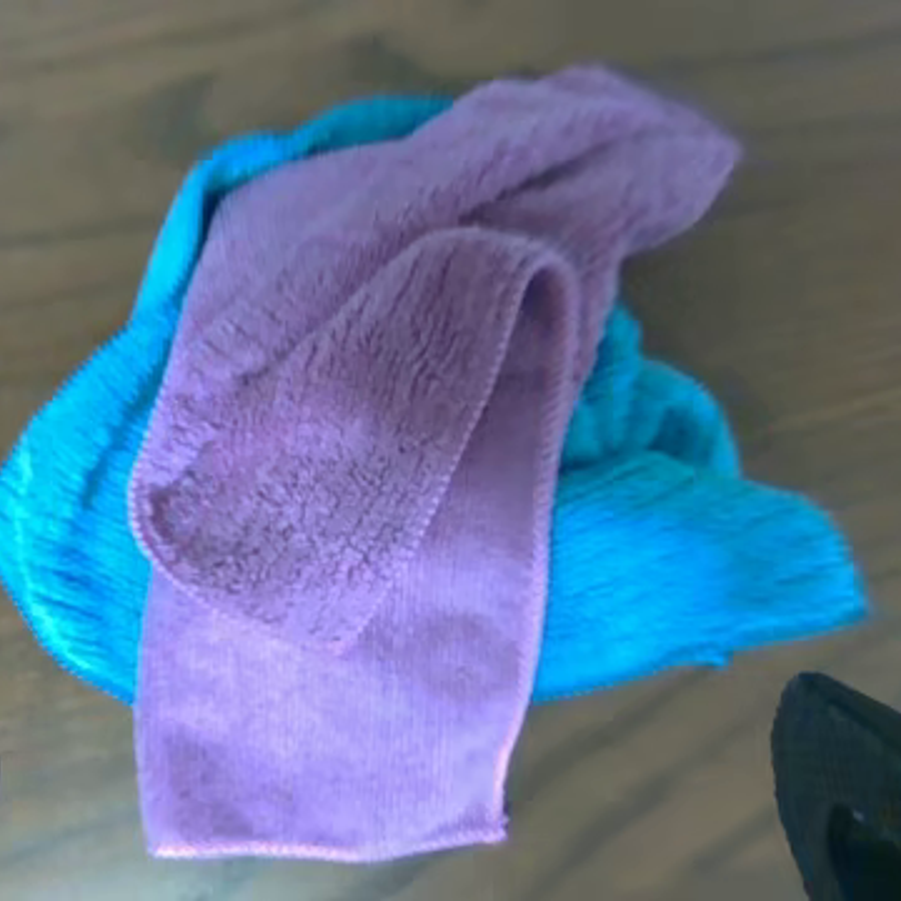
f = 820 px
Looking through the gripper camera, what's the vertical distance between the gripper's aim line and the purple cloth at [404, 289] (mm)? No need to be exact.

Up 25 millimeters

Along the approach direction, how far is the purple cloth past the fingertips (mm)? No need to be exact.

About 118 millimeters

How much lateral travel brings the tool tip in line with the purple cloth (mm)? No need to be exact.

Right 8 millimeters

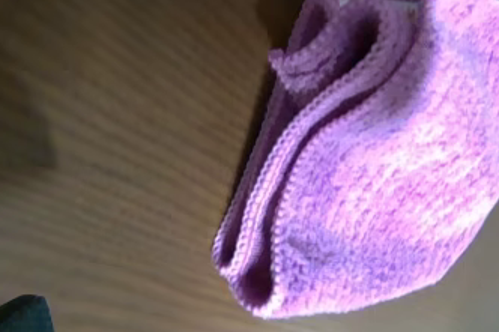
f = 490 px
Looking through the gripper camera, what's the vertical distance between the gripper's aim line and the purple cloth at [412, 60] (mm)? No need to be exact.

Up 38 millimeters

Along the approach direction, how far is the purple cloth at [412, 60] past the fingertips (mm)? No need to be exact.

About 51 millimeters

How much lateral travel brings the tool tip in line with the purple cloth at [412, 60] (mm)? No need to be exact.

Right 37 millimeters

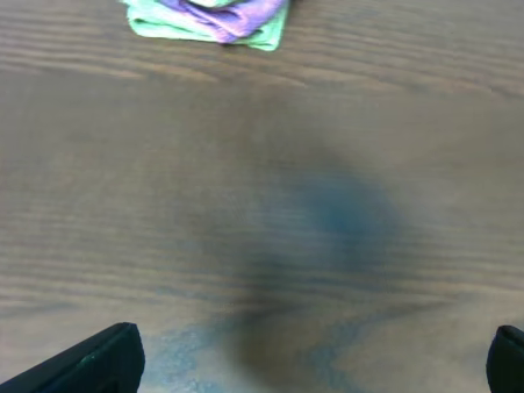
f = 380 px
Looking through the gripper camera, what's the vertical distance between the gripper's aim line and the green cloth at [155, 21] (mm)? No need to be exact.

Up 76 millimeters

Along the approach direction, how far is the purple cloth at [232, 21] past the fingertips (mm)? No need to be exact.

About 246 millimeters

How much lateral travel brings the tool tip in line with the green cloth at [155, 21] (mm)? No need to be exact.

Left 123 millimeters

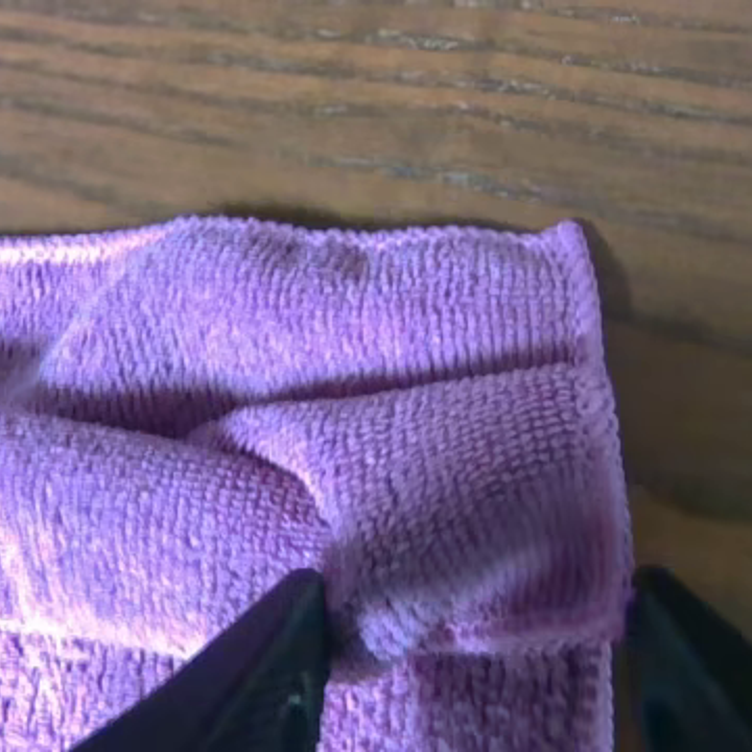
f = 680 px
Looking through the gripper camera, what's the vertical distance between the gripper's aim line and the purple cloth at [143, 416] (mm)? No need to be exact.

Up 19 millimeters

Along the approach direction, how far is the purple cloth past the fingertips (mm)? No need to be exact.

About 26 millimeters

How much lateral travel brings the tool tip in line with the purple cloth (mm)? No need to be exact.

Left 53 millimeters

